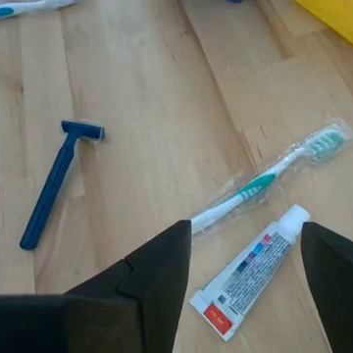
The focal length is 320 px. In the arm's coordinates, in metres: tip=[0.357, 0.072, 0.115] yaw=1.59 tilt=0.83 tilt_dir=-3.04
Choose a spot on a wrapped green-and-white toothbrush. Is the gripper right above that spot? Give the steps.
Wrapped green-and-white toothbrush: at (270, 177)
Spot straight below the gripper: (252, 283)
Gap right in the picture ≈ 0.017 m
Gap up in the picture ≈ 0.082 m
Picture right, in the arm's axes = (cos(yaw), sin(yaw)) = (cos(1.59), sin(1.59)) = (-0.019, 1.000)
Picture up, in the arm's axes = (-sin(yaw), cos(yaw)) = (-1.000, -0.019)
Move = gap right × picture right + gap up × picture up = 0.017 × (-0.019, 1.000) + 0.082 × (-1.000, -0.019) = (-0.082, 0.015) m
Goal = tip + move = (0.357, 0.072) + (-0.082, 0.015) = (0.275, 0.087) m
Length of the move = √((-0.082)² + 0.015²) = 0.083 m
Lined up (within 0.02 m)? 0.083 ≥ 0.02, so no
